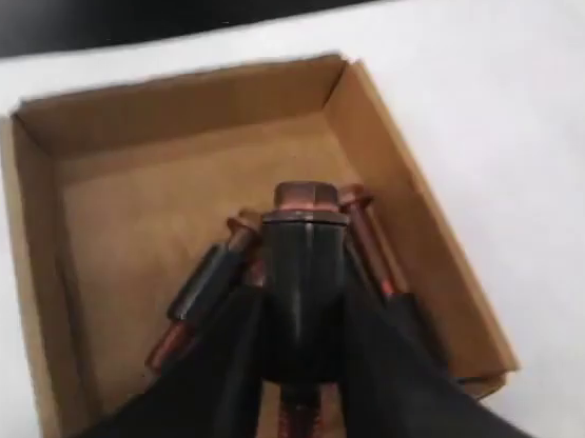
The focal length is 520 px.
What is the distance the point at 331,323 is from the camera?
0.359 feet

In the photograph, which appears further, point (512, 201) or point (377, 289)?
point (512, 201)

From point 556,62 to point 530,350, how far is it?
7.31 inches

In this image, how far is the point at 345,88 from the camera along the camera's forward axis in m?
0.248

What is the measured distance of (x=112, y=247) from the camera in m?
0.221

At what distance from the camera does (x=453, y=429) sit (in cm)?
6.8

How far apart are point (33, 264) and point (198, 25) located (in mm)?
168

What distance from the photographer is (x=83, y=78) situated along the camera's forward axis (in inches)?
10.06

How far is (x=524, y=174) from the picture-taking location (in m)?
0.279

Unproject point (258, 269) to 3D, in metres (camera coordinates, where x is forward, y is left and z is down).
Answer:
(0.214, 0.014, 0.020)

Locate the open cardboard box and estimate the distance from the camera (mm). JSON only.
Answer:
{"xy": [169, 114], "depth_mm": 233}

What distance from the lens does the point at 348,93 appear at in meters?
0.247

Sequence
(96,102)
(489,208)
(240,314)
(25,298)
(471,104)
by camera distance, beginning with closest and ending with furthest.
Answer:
1. (240,314)
2. (25,298)
3. (96,102)
4. (489,208)
5. (471,104)

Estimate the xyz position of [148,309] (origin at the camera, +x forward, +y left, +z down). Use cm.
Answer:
(21.3, 5.8, 3.6)

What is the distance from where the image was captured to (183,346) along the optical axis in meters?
0.203

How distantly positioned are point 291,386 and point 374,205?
0.149m

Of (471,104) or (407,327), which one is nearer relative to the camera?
(407,327)

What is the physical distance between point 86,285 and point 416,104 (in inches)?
7.55
